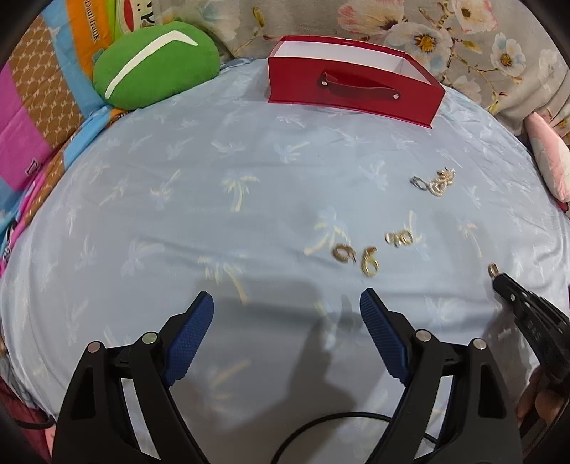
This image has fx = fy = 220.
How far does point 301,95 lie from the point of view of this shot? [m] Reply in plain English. Its depth is about 0.333 metres.
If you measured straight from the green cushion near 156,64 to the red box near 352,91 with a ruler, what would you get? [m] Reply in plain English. Somewhere around 0.460 metres.
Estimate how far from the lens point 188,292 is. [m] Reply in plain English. That's 0.152 metres.
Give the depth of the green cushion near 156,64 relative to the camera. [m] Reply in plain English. It's 0.345 metres away.
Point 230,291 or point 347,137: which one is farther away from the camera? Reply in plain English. point 347,137
